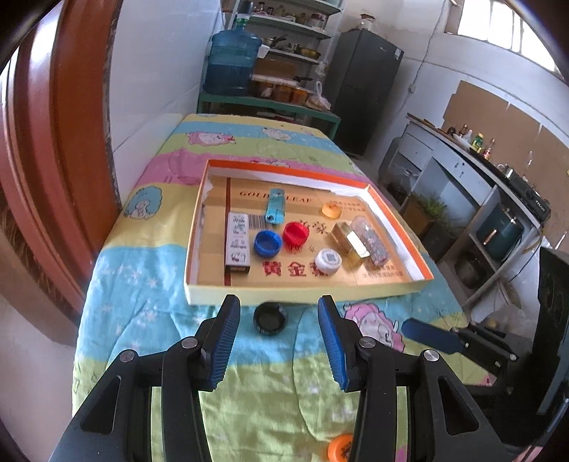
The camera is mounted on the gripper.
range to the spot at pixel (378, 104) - 183.4 centimeters
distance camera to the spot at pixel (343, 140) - 213.0 centimeters
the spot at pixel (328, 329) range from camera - 9.2 centimeters
